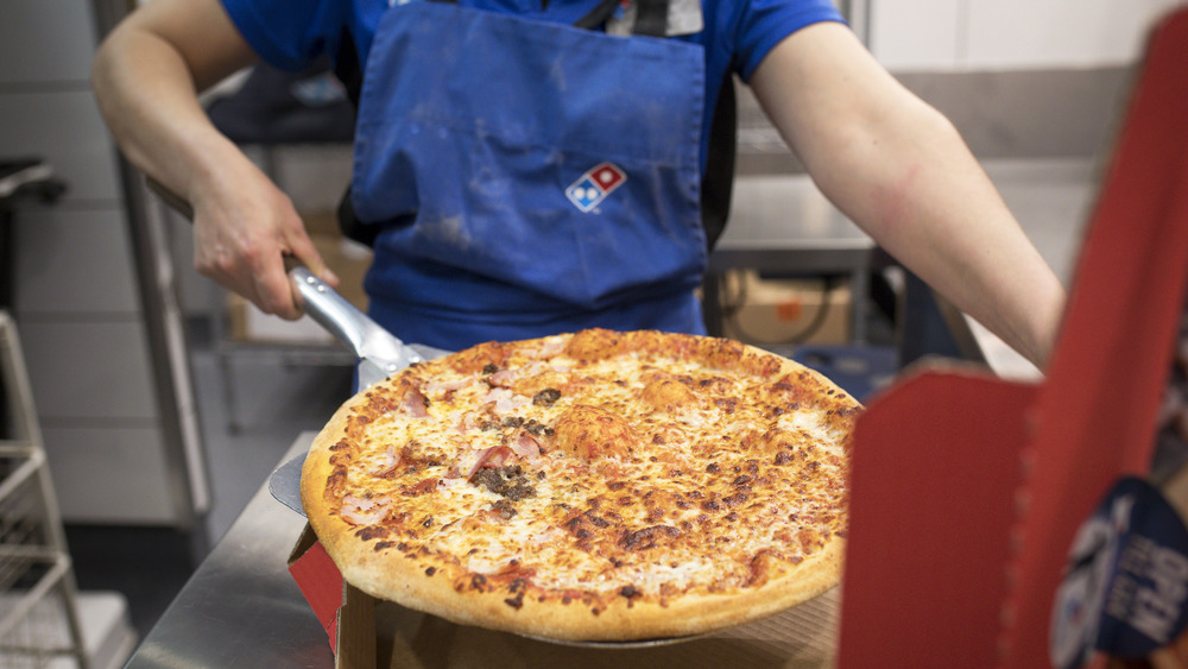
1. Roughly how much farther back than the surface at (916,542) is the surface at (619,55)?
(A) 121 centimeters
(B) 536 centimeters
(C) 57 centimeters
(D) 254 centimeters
(C)
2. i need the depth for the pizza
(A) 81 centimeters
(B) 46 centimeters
(A)
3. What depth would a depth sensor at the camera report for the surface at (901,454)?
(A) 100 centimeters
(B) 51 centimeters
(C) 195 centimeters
(B)
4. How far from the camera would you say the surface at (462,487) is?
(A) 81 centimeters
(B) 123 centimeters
(A)
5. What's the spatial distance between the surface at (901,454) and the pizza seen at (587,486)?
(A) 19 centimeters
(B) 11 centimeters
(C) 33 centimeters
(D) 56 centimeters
(C)
